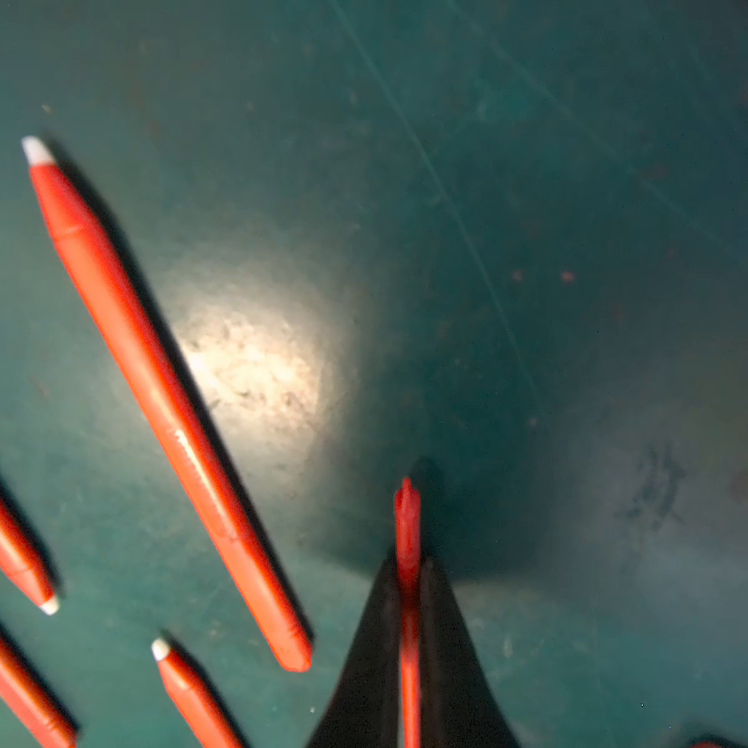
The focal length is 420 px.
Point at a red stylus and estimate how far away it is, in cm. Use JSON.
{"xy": [90, 258], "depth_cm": 7.0}
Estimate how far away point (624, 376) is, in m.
0.08
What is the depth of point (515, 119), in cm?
6.4
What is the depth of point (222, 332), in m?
0.08
